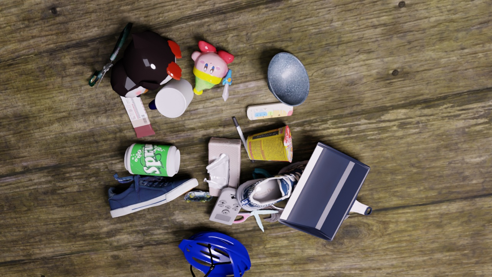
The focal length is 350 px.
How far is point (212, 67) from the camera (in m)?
0.855
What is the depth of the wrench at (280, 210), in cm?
108.9
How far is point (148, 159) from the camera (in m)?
0.959
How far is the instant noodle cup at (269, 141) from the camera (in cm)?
96.4
